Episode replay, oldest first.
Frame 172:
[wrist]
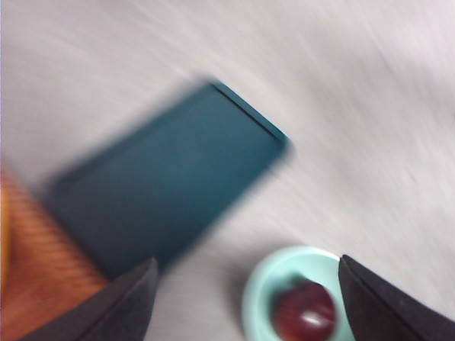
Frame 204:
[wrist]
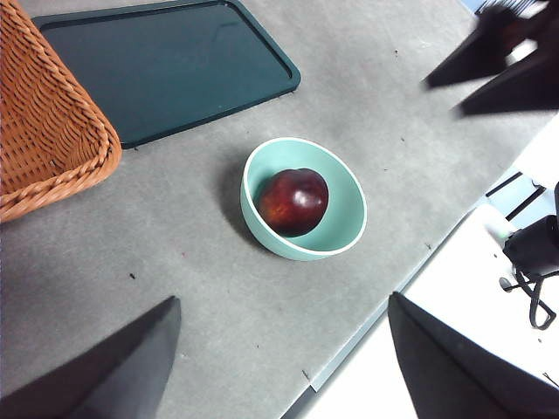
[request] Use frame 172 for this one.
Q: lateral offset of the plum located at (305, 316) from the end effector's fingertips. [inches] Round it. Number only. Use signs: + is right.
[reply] 2
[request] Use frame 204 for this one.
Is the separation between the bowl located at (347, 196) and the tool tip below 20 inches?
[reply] yep
